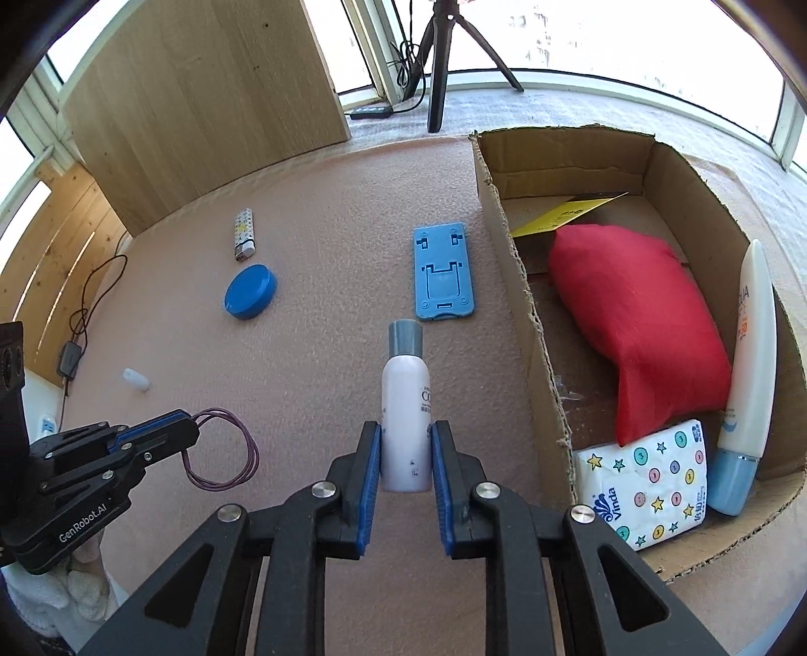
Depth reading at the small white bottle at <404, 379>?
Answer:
4.8in.
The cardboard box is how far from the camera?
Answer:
7.5in.
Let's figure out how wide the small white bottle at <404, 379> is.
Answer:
0.7in.
